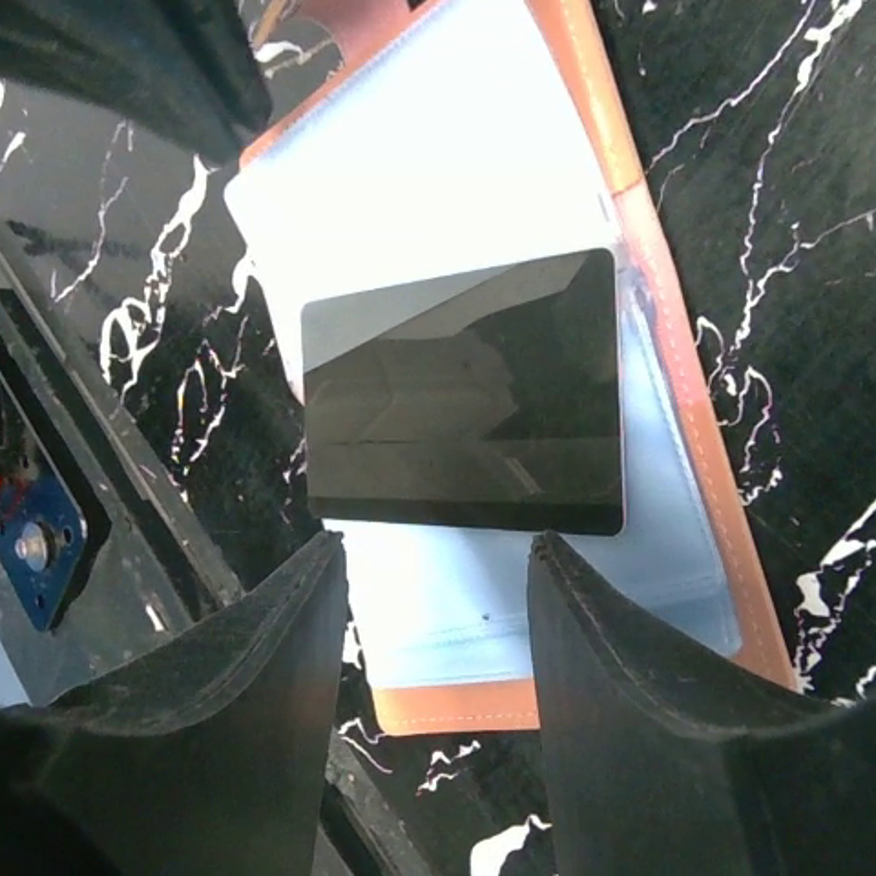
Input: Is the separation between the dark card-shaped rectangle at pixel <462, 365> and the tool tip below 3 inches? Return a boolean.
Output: True
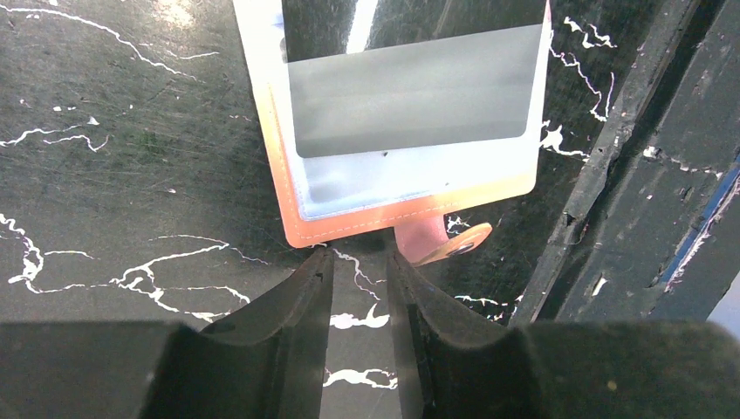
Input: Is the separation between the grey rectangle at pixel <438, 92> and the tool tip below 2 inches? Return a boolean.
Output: False
